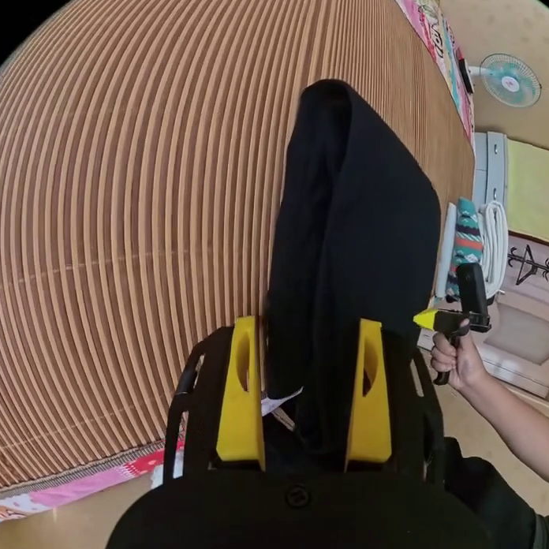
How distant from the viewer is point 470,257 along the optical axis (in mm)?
538

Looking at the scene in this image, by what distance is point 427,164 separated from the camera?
0.399 m

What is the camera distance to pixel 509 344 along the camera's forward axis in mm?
1468

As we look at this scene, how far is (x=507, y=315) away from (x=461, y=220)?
7.291ft

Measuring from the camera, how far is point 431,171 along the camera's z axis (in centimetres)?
42.0

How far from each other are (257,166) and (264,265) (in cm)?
8.5

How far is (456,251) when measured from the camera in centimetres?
57.1

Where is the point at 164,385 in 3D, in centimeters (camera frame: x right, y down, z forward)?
(-9.9, 9.0, 16.6)

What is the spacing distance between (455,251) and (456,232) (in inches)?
2.49

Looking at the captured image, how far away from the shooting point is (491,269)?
0.497 m

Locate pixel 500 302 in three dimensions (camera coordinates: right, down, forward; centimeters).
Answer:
(242.0, 15.4, 158.5)

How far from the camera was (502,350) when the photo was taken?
1522 millimetres

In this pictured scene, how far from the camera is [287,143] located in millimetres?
186

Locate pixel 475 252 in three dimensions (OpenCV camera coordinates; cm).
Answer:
(62.5, -11.0, 52.5)

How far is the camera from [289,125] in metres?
0.180
